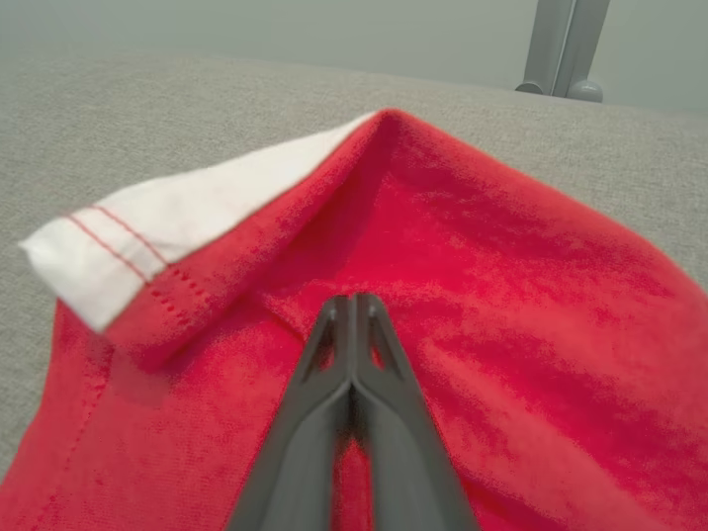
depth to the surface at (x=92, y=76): 33 cm.
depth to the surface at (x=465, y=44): 59 cm.
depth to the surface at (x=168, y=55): 37 cm.
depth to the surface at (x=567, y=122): 27 cm.
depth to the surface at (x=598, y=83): 58 cm.
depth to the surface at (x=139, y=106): 29 cm.
